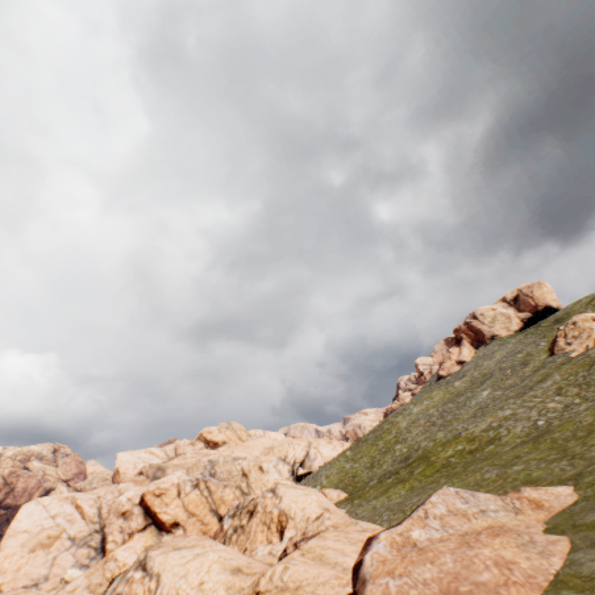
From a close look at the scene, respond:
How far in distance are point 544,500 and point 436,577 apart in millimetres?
10171

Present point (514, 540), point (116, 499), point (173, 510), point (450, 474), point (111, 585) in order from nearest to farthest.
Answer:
point (514, 540)
point (111, 585)
point (450, 474)
point (173, 510)
point (116, 499)

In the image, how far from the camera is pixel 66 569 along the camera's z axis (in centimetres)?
6833

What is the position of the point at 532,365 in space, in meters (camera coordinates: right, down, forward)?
(42.91, 13.06, 76.12)

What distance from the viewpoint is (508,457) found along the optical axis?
31516mm

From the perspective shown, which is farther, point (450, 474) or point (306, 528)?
point (450, 474)

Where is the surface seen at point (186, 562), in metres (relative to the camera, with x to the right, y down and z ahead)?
(-6.15, 14.81, 21.83)

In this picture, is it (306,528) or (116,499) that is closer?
(306,528)

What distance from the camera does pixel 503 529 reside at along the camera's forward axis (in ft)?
44.6

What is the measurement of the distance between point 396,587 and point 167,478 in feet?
239

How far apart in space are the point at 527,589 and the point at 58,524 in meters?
89.0

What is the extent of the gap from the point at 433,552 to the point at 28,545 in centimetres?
8513

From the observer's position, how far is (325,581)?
1626 centimetres

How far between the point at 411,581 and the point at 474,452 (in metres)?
39.1

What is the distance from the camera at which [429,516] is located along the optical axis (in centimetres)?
1567

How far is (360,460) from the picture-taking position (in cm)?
7629

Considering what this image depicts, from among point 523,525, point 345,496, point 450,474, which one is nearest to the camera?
point 523,525

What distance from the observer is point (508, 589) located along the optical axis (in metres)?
9.94

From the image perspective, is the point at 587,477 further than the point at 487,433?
No

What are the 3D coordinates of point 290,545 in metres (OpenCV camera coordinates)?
(-0.47, 16.11, 25.50)

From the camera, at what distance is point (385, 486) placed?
162ft

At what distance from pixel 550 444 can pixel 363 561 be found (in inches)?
969

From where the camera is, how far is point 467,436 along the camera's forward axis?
51584mm
